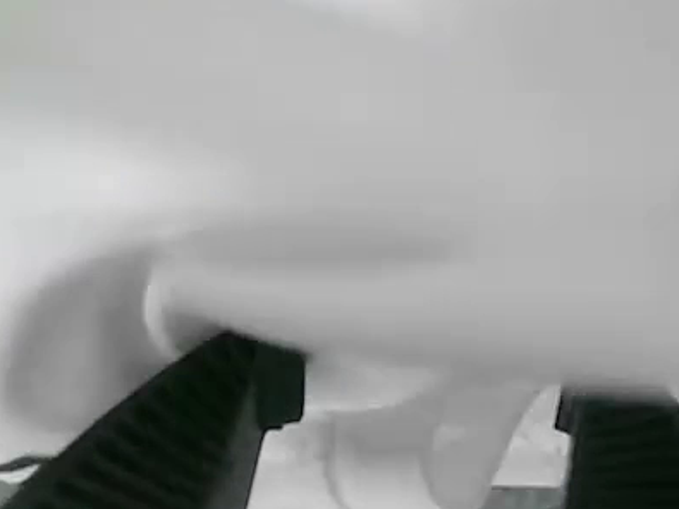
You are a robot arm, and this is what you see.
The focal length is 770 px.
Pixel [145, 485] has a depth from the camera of 92 mm.
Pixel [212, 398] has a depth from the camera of 107 mm.
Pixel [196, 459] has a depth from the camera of 97 mm.
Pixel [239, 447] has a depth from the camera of 105 mm.
